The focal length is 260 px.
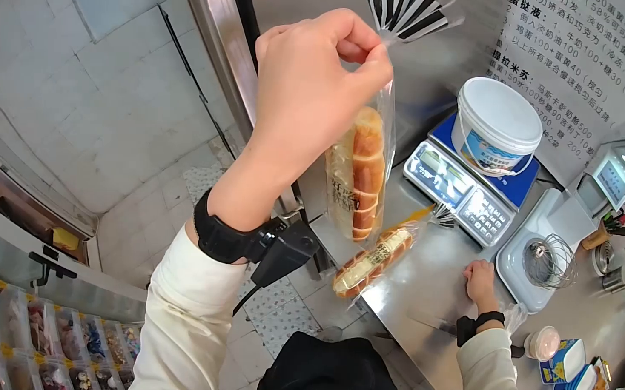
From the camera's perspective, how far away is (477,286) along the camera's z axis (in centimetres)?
47.5

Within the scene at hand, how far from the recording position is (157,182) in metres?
1.750

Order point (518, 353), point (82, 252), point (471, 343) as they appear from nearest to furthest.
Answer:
point (471, 343) < point (518, 353) < point (82, 252)

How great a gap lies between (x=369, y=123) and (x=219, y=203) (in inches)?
5.67

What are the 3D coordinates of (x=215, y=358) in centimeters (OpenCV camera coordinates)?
(-9.5, 15.9, 20.7)

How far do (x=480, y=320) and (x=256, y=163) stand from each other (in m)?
0.513

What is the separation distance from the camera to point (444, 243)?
0.599m

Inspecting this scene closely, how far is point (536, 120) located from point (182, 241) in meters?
0.739

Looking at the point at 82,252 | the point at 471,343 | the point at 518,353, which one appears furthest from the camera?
the point at 82,252

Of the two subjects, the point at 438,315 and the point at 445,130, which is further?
the point at 445,130

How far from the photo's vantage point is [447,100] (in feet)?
2.219

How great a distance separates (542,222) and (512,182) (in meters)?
0.172

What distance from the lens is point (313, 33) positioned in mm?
128

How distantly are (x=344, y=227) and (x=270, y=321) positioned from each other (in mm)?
1106

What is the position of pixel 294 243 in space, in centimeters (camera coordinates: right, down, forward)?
(-1.3, 3.7, 19.5)

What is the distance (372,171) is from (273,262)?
131 millimetres

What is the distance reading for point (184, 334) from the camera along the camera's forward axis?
189 mm

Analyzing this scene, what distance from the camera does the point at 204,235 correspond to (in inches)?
7.29

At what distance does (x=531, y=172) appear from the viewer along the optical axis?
56.1 centimetres

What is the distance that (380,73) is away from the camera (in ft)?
0.508

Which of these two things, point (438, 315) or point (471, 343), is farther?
point (438, 315)

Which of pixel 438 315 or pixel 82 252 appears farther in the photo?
pixel 82 252

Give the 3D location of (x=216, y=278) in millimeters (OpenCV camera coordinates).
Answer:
(-80, 69, 200)
